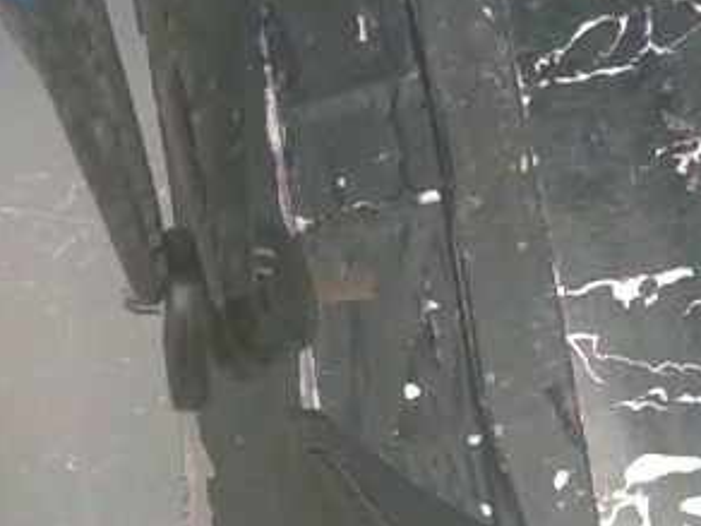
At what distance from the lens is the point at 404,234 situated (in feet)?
1.423

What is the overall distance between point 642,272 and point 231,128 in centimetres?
30.6

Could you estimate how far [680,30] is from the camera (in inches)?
15.90

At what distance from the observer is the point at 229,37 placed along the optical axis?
0.111 metres

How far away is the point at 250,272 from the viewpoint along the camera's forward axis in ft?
0.443

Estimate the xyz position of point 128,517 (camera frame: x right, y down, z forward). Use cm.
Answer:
(-10.0, 11.6, 46.0)

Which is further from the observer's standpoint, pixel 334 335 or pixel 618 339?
pixel 334 335

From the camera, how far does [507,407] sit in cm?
41.6

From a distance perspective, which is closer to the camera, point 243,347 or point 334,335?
point 243,347

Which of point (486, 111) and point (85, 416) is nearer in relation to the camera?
point (486, 111)

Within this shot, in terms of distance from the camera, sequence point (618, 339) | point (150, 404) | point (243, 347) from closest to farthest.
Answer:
point (243, 347)
point (618, 339)
point (150, 404)

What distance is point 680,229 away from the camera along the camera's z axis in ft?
1.305

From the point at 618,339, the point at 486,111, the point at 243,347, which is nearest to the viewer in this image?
the point at 243,347

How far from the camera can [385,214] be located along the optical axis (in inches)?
17.21

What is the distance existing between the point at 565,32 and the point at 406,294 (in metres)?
0.115

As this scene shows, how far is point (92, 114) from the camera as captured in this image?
0.368 ft

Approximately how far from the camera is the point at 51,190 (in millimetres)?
490

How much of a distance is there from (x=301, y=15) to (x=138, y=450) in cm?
20.5

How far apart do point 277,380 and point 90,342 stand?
97 millimetres

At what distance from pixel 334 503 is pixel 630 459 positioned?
0.313m

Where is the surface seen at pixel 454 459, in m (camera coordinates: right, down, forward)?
(0.038, 0.077, 0.419)

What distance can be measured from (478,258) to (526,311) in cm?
2.7

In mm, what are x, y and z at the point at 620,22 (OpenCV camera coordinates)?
(96, -88, 411)
